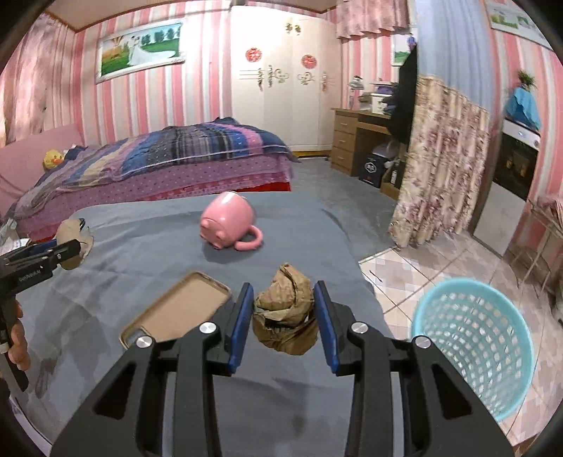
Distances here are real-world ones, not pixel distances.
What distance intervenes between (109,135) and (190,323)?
325.5 centimetres

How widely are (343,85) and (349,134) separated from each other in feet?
3.771

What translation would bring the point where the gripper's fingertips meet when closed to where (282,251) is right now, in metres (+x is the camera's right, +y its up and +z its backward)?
(0.000, 0.005, -0.208)

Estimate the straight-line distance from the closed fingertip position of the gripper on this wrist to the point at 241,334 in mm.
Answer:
52

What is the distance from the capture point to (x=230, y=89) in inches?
81.84

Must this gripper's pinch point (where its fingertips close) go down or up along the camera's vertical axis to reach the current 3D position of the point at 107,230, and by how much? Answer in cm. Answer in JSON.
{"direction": "up", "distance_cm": 3.7}

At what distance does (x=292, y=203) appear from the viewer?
1.516ft

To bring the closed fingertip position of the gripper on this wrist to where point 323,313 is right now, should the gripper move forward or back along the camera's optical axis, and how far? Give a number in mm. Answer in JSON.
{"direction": "back", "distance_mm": 40}

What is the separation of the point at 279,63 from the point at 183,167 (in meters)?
2.050

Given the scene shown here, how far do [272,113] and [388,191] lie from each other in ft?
5.433

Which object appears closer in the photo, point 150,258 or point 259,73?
point 150,258

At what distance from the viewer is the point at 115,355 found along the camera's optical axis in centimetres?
16.3

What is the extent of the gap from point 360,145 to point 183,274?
2233 mm

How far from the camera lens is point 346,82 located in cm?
243.6

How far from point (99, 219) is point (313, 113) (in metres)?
2.831

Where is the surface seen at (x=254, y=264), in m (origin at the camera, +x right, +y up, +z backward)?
(-0.041, -0.048, -0.310)

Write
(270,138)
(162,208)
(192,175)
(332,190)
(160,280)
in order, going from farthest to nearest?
(332,190), (270,138), (192,175), (162,208), (160,280)

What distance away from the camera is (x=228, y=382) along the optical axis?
165 millimetres

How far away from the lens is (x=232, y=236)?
0.322 metres

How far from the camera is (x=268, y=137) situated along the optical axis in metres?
1.233

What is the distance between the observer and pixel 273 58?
2.019 meters

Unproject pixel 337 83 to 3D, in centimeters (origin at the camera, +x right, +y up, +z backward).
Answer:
(77.6, 208.0, -248.5)

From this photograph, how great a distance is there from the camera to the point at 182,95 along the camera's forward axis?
7.523 feet

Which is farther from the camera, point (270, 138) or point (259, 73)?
point (259, 73)

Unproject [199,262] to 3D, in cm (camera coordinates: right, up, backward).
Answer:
(-12.5, -4.8, -30.8)

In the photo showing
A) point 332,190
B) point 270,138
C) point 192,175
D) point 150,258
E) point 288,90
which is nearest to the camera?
point 150,258

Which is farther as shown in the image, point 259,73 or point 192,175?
point 259,73
